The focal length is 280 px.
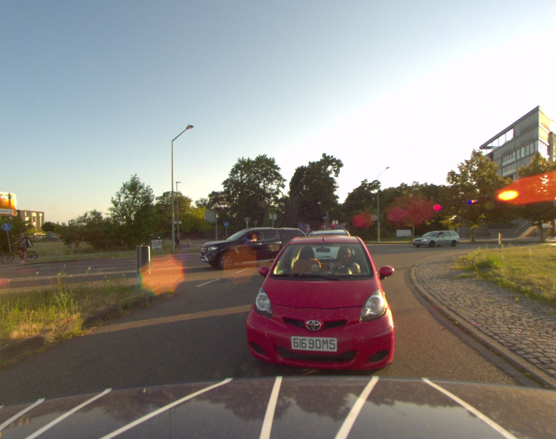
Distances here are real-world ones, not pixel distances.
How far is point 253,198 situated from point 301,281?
63791mm

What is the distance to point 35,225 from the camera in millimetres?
26373

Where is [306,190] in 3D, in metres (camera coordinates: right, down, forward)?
(5.84, -5.93, 58.83)

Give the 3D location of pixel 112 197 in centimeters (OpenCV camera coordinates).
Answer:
(-1671, -213, 2892)

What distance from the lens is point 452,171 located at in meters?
42.8

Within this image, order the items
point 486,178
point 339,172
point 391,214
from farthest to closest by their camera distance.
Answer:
point 391,214 → point 339,172 → point 486,178

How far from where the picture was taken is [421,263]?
516 inches

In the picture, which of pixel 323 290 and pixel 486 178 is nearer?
pixel 323 290

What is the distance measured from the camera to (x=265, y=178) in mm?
68155

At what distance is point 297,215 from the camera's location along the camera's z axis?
52.4 metres

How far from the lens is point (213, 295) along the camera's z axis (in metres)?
7.63

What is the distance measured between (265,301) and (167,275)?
9.85 metres

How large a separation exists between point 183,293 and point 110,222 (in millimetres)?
23760

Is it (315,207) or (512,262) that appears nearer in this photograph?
(512,262)

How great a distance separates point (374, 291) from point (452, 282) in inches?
240

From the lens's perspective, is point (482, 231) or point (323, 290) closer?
point (323, 290)

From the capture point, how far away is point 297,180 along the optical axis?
55331mm

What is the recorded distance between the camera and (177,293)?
796cm

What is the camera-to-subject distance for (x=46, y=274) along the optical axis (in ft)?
43.5

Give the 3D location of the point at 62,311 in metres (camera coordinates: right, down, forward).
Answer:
(-3.88, 1.67, 5.05)

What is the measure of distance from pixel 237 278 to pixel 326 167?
142 feet

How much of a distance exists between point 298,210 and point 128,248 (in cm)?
3064

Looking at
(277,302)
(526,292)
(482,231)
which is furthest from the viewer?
(482,231)
